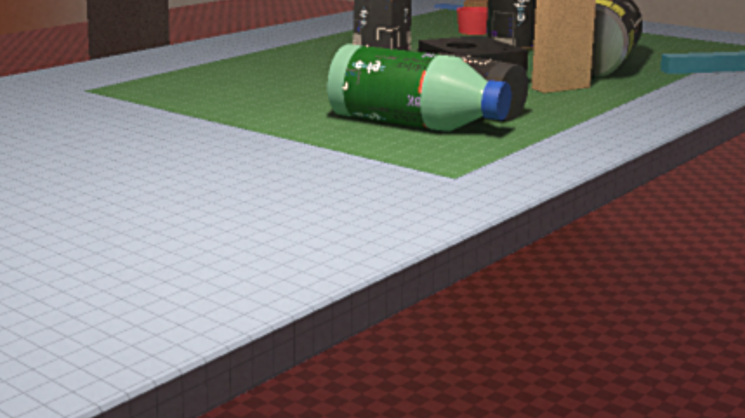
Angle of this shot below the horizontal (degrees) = 20
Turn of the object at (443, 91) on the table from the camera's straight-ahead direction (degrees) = 62
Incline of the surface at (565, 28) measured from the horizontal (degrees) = 90
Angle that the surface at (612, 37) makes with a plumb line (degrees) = 1
